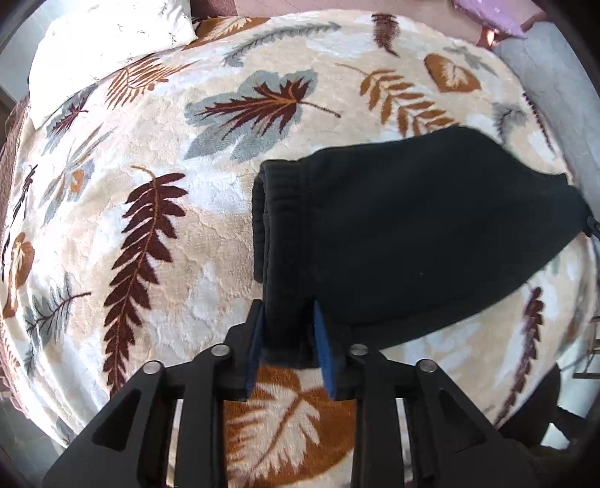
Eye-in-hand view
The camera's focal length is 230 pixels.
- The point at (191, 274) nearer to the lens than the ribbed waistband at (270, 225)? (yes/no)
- no
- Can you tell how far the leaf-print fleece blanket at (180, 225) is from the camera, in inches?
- ~6.4 inches
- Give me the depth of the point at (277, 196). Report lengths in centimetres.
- ~12.1 centimetres
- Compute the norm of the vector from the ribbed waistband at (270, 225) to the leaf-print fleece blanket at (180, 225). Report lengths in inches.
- ~3.3 inches
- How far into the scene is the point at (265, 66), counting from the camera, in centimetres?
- ~21.6 centimetres
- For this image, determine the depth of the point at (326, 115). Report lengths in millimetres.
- ~191 millimetres
